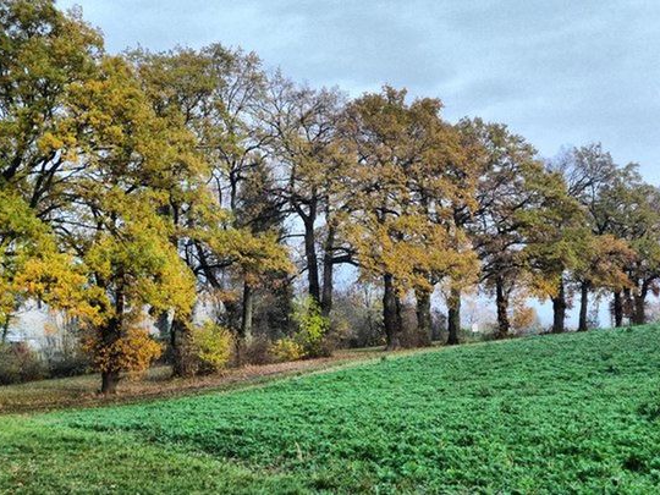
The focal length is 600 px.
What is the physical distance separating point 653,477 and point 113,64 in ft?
73.3

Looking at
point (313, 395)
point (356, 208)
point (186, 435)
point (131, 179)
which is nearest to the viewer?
point (186, 435)

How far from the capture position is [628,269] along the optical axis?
158 ft

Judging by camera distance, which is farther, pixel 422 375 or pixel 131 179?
pixel 131 179

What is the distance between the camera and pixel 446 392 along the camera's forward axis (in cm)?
1520

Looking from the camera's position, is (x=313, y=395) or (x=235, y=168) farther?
(x=235, y=168)

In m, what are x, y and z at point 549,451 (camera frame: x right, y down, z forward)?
(2.94, 2.74, 8.21)

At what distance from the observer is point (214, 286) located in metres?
30.7

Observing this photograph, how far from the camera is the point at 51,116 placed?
21520mm

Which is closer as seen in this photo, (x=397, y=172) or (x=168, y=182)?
(x=168, y=182)

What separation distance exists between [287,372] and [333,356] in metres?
7.00

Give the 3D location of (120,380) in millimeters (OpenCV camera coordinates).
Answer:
(-10109, 6422, 28789)

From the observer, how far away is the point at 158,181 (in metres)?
24.4

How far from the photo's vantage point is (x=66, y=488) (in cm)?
796

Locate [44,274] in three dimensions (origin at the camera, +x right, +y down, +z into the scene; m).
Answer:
(-9.27, 0.87, 19.30)

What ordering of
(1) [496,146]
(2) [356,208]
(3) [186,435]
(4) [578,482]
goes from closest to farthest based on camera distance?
1. (4) [578,482]
2. (3) [186,435]
3. (2) [356,208]
4. (1) [496,146]

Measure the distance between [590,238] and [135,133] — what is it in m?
29.6

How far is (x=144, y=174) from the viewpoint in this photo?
24225 millimetres

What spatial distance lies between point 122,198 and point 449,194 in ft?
62.4

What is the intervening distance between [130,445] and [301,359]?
777 inches

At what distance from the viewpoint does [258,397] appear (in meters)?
17.2

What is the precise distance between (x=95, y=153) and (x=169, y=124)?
4380mm

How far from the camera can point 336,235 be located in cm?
3382
